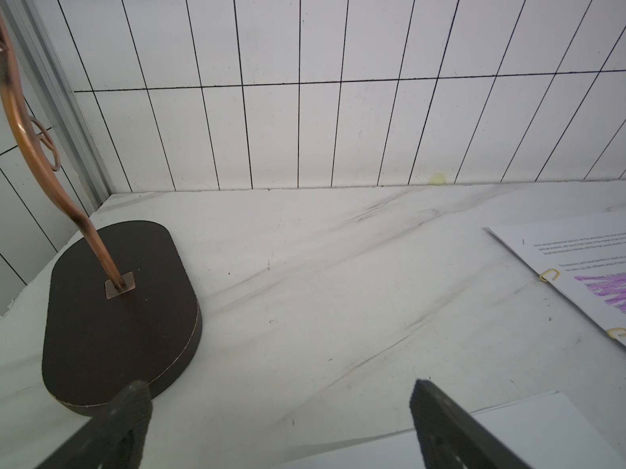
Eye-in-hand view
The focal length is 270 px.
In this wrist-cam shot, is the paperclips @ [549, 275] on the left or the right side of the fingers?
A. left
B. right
B. right

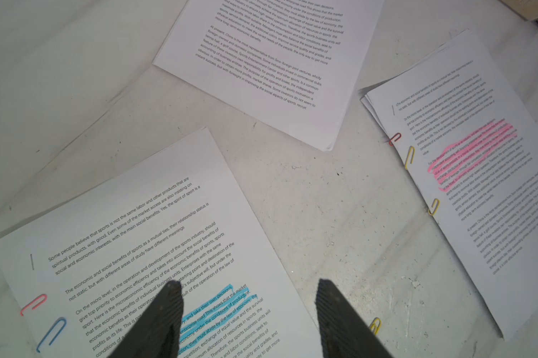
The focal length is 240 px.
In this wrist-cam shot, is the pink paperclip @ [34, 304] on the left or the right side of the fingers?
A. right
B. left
B. left

